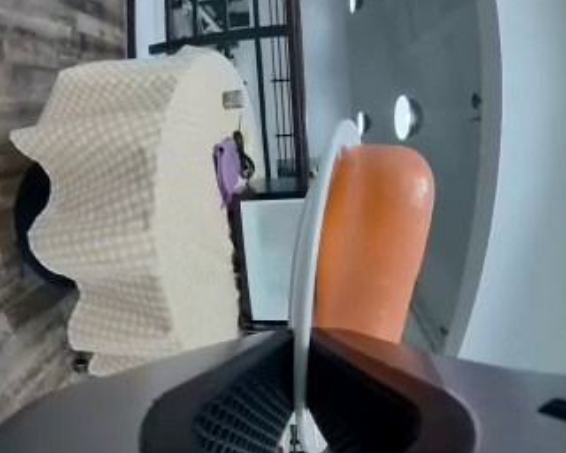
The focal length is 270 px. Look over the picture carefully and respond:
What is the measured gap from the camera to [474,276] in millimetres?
1543

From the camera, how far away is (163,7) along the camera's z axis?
118.8 centimetres

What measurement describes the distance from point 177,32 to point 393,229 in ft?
5.726

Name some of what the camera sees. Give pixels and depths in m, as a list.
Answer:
- food (374, 243): 0.102 m
- table (147, 209): 0.378 m
- plate (310, 262): 0.101 m

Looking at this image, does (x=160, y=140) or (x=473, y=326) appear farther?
(x=473, y=326)

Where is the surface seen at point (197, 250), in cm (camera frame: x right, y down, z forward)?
(-17.0, 4.9, 52.2)

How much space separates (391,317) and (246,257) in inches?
25.52

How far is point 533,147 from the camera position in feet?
3.841

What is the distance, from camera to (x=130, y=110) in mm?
400

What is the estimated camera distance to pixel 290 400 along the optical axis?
4.00 inches

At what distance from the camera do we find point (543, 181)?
1238mm

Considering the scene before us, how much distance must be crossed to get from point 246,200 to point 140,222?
1.101ft

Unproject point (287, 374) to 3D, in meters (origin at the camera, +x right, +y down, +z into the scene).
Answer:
(0.001, 0.059, 0.100)

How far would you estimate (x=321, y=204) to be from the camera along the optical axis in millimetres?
99

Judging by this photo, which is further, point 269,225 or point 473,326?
point 473,326

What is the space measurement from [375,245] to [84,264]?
440mm

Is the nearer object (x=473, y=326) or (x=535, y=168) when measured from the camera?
(x=535, y=168)

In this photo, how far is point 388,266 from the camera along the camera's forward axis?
0.345 ft
